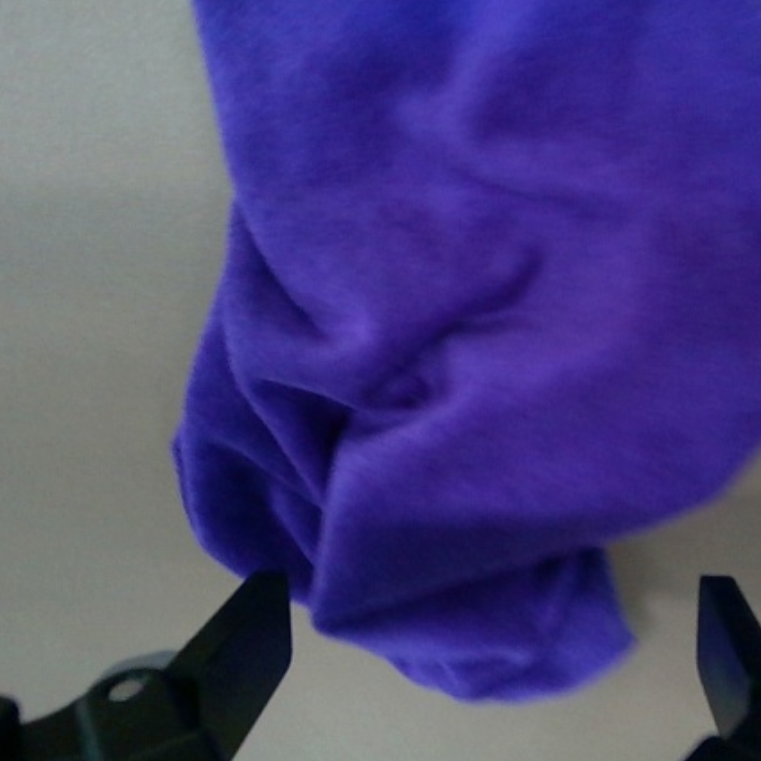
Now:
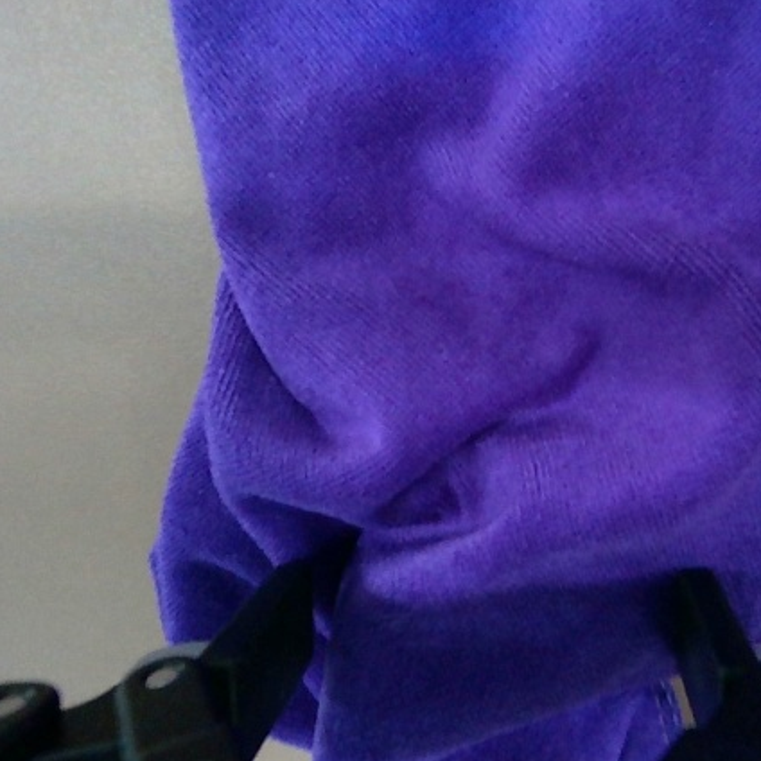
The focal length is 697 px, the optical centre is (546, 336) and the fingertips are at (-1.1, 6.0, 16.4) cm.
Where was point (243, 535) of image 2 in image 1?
[253, 418]
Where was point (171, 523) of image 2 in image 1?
[193, 410]
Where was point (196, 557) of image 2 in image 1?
[214, 439]
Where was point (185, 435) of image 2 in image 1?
[204, 339]
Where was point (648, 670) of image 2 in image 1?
[586, 532]
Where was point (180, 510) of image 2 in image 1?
[200, 400]
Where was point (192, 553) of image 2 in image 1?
[211, 436]
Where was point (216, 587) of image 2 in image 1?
[229, 467]
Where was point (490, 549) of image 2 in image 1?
[458, 419]
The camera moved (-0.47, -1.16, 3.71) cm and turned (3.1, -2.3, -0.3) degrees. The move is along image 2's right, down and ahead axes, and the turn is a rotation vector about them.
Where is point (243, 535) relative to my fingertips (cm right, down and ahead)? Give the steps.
In image 1: (253, 418)
Lens distortion: small
Corrected for the turn = (253, 418) rotated by (-3.1, 2.3, 0.3) degrees = (283, 453)
Disparity in y = 453 - 535 = -82 px
Pixels from centre = 453 - 336 = 117 px
Depth = (focal length · move down - pixels from centre · move ahead) / disparity = (697 · (-1.16) - 117 · 3.71) / (-82) = (-808.52 - 434.07) / (-82) = -1242.59 / (-82) = 15.2 cm
Right of the camera = (x - centre x) · depth / focal length = (243 - 546) · 15.2 / 697 = -6.6 cm
Down from the camera = (y - centre y) · depth / focal length = (535 - 336) · 15.2 / 697 = 4.3 cm
From the fingertips = (right, down, depth) - fingertips = (-6.6, 4.3, 15.2) - (-1.1, 6.0, 16.4) = (-5.5, -1.7, -1.2) cm
Would the fingertips close on that exact spot? no
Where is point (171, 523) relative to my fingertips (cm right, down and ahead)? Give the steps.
In image 1: (193, 410)
Lens distortion: small
Corrected for the turn = (193, 410) rotated by (-3.1, 2.3, 0.3) degrees = (225, 445)
Disparity in y = 445 - 523 = -78 px
Pixels from centre = 445 - 336 = 109 px
Depth = (focal length · move down - pixels from centre · move ahead) / disparity = (697 · (-1.16) - 109 · 3.71) / (-78) = (-808.52 - 404.39) / (-78) = -1212.91 / (-78) = 15.6 cm
Right of the camera = (x - centre x) · depth / focal length = (171 - 546) · 15.6 / 697 = -8.4 cm
Down from the camera = (y - centre y) · depth / focal length = (523 - 336) · 15.6 / 697 = 4.2 cm
From the fingertips = (right, down, depth) - fingertips = (-8.4, 4.2, 15.6) - (-1.1, 6.0, 16.4) = (-7.3, -1.8, -0.8) cm
Would the fingertips close on that exact spot? no
